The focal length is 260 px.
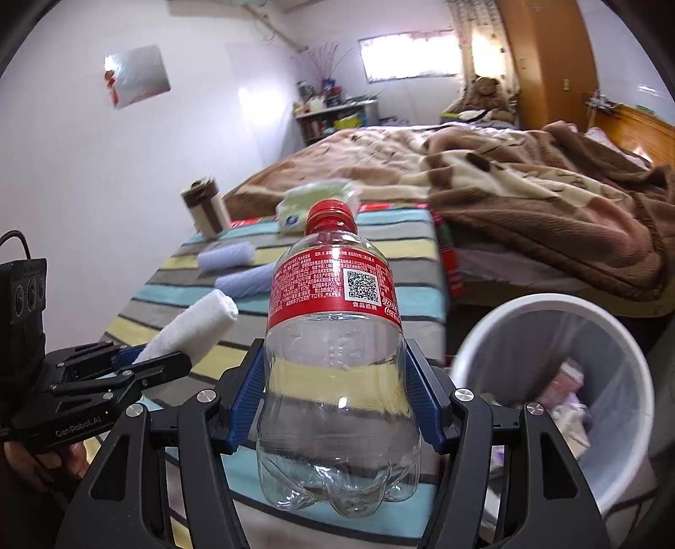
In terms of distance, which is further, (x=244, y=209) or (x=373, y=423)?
(x=244, y=209)

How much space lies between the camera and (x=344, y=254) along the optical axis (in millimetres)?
103

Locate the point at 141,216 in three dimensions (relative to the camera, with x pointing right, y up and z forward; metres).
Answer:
(-0.975, 0.331, 1.049)

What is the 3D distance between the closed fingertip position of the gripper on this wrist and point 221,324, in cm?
7.9

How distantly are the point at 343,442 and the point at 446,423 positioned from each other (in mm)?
31

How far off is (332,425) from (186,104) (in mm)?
1762

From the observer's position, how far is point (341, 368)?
7.8 centimetres

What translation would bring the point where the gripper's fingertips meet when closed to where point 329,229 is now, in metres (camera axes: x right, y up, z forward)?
(-0.002, 0.064, 0.009)

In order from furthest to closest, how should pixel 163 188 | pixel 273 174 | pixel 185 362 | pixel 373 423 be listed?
pixel 163 188
pixel 273 174
pixel 185 362
pixel 373 423

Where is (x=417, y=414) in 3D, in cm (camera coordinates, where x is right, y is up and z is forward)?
(3.0, -4.5, 7.7)

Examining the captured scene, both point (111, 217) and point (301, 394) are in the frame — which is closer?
point (301, 394)

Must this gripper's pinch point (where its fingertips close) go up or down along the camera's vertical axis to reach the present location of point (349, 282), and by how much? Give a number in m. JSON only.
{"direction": "up", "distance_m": 0.036}

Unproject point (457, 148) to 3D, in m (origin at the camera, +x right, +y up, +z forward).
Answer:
(0.400, 0.418, 0.678)

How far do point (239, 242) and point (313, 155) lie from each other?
72.7 centimetres

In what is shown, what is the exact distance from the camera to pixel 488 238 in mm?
419

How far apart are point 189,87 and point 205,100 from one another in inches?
6.38

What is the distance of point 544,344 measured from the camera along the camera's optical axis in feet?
0.715

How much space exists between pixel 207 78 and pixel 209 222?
151.3 centimetres

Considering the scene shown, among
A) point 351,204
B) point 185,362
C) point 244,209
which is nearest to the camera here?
point 185,362

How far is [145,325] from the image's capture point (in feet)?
1.151

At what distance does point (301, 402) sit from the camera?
74 millimetres

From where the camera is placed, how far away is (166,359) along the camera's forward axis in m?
0.137

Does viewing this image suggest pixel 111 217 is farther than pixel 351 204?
Yes

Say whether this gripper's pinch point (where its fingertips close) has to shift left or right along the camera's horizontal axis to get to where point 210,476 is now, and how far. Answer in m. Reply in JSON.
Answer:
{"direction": "left", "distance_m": 0.028}

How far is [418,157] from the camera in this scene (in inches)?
31.35

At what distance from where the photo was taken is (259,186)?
2.585 feet

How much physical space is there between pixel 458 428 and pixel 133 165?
4.944ft
